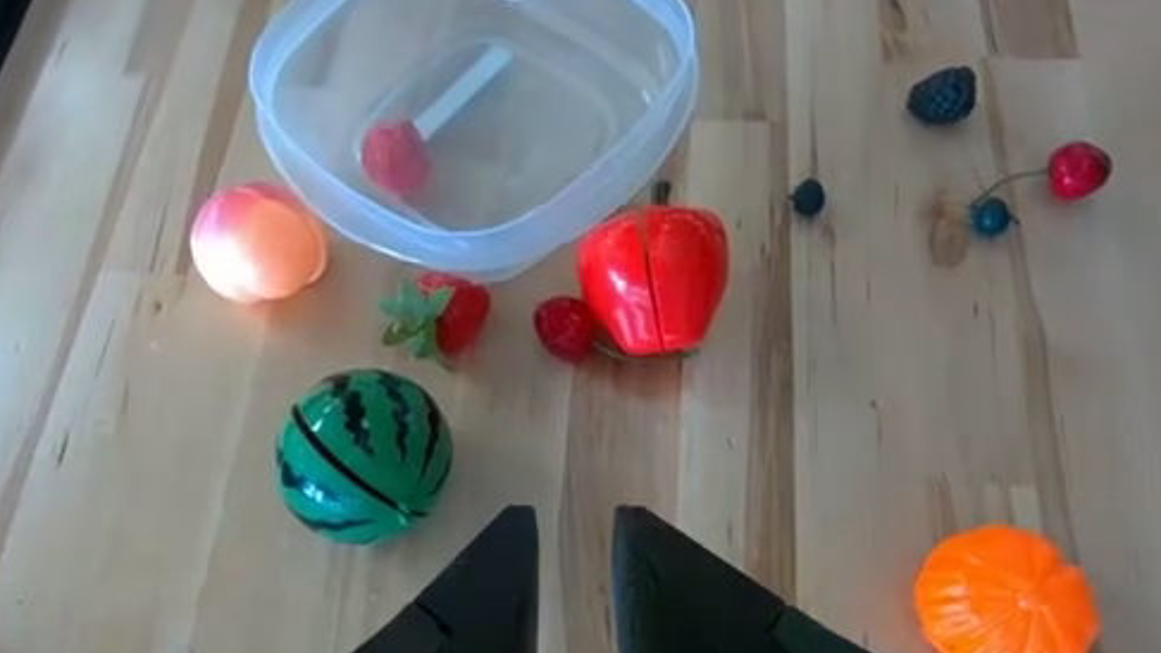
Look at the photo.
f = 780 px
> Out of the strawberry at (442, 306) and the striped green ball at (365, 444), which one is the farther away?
the strawberry
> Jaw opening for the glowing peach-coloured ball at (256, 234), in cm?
5.3 cm
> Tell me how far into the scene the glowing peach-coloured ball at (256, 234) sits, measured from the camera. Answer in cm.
30.8 cm
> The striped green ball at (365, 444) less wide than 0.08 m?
yep
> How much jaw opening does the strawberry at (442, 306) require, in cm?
4.1 cm
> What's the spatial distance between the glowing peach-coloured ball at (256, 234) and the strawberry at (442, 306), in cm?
8.1 cm
